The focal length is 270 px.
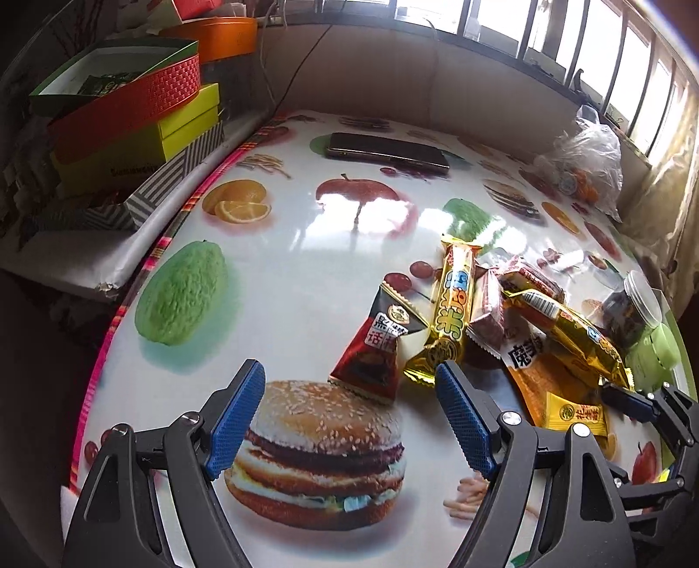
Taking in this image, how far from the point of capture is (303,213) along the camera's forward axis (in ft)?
0.74

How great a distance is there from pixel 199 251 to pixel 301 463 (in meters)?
0.17

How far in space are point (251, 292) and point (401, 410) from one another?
0.392 ft

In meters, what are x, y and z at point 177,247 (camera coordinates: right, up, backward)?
(-0.142, 0.039, -0.191)

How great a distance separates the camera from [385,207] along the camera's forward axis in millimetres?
245

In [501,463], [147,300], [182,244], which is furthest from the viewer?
[182,244]

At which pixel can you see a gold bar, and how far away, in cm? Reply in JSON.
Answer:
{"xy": [452, 315], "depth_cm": 15.1}

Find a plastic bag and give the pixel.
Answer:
[586,162]

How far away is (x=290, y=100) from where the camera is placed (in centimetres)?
41.5

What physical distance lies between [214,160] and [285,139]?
103 mm

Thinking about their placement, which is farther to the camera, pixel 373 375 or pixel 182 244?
pixel 182 244

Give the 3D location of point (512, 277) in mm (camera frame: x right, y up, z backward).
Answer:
(132, 13, -186)

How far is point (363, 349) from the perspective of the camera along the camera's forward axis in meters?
0.14

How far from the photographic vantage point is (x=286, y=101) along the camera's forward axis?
0.41 m

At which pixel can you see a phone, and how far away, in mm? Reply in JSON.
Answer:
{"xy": [387, 151], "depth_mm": 311}

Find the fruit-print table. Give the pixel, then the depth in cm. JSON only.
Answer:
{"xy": [284, 262], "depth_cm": 19.0}

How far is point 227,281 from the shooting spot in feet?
0.57

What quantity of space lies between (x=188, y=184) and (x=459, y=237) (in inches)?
11.95

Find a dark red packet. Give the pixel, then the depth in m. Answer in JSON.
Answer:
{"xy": [371, 350], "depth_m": 0.139}

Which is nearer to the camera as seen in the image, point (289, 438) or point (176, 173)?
point (289, 438)

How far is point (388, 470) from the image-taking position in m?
0.12

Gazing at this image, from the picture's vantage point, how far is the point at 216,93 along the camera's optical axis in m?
0.27
